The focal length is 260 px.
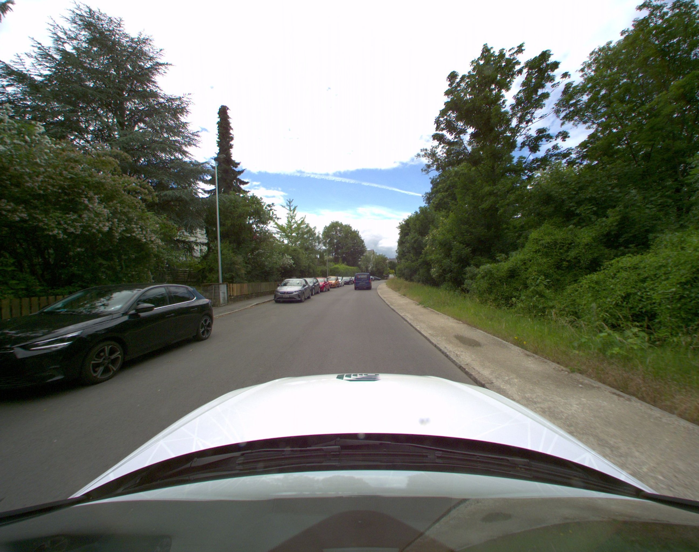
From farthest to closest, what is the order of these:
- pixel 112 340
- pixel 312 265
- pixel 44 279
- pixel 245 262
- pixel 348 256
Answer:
pixel 348 256 > pixel 312 265 > pixel 245 262 > pixel 44 279 > pixel 112 340

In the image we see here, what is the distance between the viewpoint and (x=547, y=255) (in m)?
10.2

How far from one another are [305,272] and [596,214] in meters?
29.3

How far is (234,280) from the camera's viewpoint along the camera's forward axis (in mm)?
16047

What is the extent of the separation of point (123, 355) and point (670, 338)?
880cm

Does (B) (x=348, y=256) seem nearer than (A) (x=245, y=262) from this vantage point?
No

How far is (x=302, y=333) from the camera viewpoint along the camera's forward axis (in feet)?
22.9

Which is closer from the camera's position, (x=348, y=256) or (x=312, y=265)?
(x=312, y=265)

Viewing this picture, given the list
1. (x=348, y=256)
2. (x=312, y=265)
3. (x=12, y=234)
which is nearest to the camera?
(x=12, y=234)

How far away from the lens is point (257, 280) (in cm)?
2014

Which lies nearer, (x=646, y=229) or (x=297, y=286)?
(x=646, y=229)

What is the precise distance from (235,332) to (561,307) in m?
9.54

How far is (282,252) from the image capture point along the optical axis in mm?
27805

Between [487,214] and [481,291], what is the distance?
6525mm

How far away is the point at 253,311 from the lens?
39.4 feet

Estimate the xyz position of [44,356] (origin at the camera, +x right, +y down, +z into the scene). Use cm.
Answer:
(-401, 105, 339)

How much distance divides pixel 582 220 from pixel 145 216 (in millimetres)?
16151

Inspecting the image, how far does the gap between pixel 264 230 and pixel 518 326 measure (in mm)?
18578

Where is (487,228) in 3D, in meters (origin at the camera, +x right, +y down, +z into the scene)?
(7.56, -2.56, 14.88)

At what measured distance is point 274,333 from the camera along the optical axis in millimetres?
7179

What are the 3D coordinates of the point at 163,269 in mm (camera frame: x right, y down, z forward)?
(-7131, -182, 9752)

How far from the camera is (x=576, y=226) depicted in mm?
10844

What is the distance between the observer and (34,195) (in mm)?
6073
